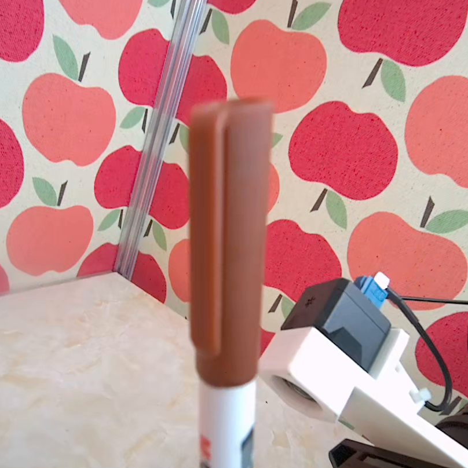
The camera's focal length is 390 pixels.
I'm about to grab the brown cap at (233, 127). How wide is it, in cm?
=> 1
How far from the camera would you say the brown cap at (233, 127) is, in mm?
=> 50
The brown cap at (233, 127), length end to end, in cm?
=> 4
